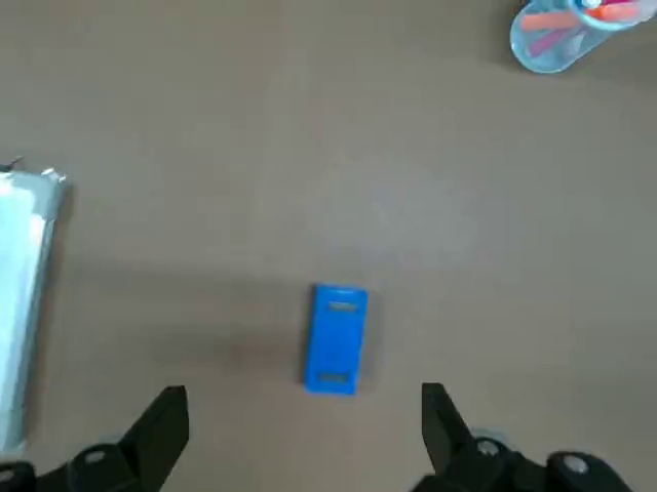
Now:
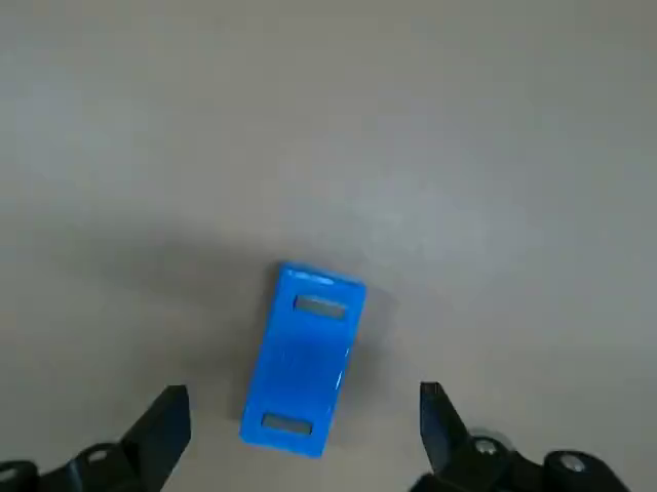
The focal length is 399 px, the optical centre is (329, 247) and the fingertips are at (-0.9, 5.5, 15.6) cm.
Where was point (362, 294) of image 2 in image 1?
[366, 298]
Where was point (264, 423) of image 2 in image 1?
[318, 378]
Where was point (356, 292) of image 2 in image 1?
[362, 297]
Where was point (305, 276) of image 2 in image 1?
[330, 290]
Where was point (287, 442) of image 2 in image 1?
[332, 388]
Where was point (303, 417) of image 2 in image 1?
[341, 372]
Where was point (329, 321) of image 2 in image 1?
[348, 315]
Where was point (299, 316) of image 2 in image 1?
[330, 314]
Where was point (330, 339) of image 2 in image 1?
[350, 326]
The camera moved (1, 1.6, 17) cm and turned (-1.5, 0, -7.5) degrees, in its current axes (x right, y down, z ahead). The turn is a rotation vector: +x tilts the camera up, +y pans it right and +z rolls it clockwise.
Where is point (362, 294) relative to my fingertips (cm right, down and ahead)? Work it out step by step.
In image 1: (366, 298)
Lens distortion: small
Corrected for the turn = (366, 298) rotated by (1.5, 0, 7.5) degrees = (360, 292)
Shift in x = 360 − 362 = -2 px, too small to triangulate
Estimated depth ≈ 23.0 cm
Right of the camera = (x − centre x) × depth ÷ focal length = (362 − 329) × 23.0 ÷ 399 = 1.9 cm
Down from the camera = (y − centre y) × depth ÷ focal length = (294 − 247) × 23.0 ÷ 399 = 2.7 cm
Offset = (right, down, depth) − fingertips = (1.9, 2.7, 23.0) − (-0.9, 5.5, 15.6) = (2.8, -2.8, 7.4) cm
Between the fingers? no
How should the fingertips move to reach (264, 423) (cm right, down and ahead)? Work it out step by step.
In image 1: (318, 378)
Lens distortion: small
Corrected for the turn = (318, 378) rotated by (1.5, 0, 7.5) degrees = (302, 364)
Shift in y = 364 − 423 = -59 px
Pixels from centre = 364 − 247 = 117 px
Depth = (focal length × move down − pixels from centre × move ahead) ÷ shift = (399 × 1.6 − 117 × 17) ÷ (-59) = (638.4 − 1989) ÷ (-59) = -1350.6 ÷ (-59) = 22.9 cm
Right of the camera = (x − centre x) × depth ÷ focal length = (264 − 329) × 22.9 ÷ 399 = -3.7 cm
Down from the camera = (y − centre y) × depth ÷ focal length = (423 − 247) × 22.9 ÷ 399 = 10.1 cm
Offset = (right, down, depth) − fingertips = (-3.7, 10.1, 22.9) − (-0.9, 5.5, 15.6) = (-2.8, 4.6, 7.3) cm
Between the fingers? no
